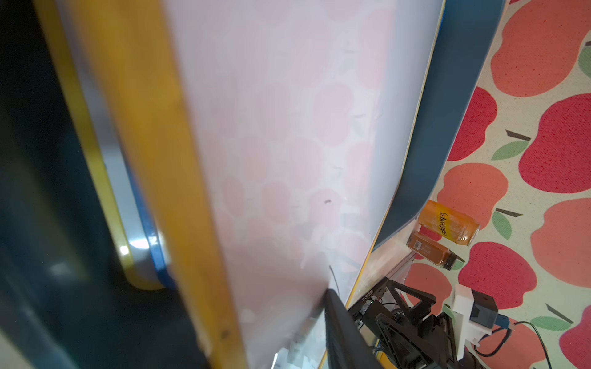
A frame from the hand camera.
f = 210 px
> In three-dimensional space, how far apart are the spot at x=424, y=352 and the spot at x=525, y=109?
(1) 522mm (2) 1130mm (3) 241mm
1
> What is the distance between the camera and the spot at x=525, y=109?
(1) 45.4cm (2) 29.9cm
1
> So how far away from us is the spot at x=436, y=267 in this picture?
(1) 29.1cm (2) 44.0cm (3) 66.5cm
3
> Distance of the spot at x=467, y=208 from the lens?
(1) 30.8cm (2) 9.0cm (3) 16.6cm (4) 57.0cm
4
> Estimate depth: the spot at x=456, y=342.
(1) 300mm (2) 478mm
1
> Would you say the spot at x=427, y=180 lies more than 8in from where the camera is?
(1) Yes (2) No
1
